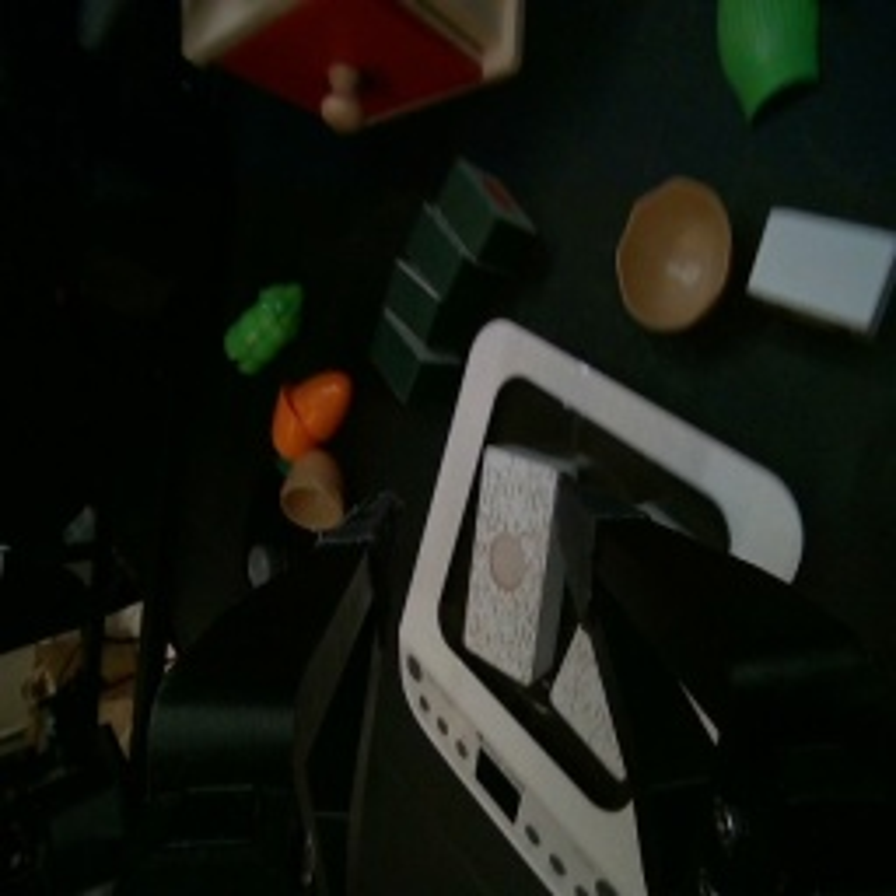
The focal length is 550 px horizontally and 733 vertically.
From the image, the width of the bowl at (673, 257) is estimated at 0.042 meters.
From where the picture was taken, the white scale is about 0.246 meters away.
The photo places the white speckled block at (516, 603) at a depth of 0.234 meters.
The white scale at (579, 848) and the white speckled block at (516, 603) are 0.091 meters apart.
